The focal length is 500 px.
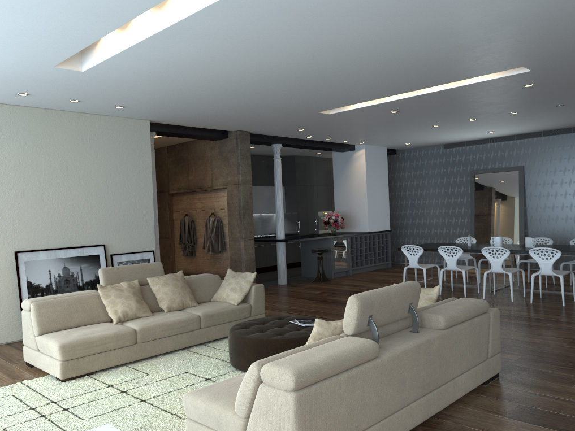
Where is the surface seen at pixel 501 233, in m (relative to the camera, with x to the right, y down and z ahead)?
(4.82, 0.41, 11.29)

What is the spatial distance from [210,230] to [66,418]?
239 inches

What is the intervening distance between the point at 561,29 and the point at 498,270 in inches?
164

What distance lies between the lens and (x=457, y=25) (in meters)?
4.21

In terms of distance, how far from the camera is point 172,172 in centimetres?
1053

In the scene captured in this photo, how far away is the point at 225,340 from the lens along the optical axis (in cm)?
585

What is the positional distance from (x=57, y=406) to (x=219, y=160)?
19.8 ft

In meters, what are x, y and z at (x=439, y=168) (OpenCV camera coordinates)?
(3.77, -1.18, 12.44)

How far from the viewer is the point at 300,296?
28.9 ft

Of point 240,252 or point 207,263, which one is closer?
point 240,252

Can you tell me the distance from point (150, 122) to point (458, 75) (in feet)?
15.6

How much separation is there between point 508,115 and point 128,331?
23.4 feet

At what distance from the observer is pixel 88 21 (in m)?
3.79

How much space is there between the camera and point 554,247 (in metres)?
8.12

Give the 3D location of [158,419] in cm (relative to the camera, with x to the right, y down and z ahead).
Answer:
(-94, 149, 364)

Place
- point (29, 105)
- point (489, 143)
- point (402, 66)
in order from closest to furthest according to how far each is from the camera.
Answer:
point (402, 66)
point (29, 105)
point (489, 143)

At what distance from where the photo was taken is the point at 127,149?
746 cm

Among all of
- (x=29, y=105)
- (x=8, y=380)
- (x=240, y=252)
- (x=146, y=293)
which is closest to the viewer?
(x=8, y=380)

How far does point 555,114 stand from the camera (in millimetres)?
8802

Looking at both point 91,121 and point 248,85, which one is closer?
point 248,85

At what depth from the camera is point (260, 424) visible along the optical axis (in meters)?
2.66

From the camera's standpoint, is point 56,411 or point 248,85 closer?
point 56,411

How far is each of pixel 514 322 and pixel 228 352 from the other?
3.58 metres
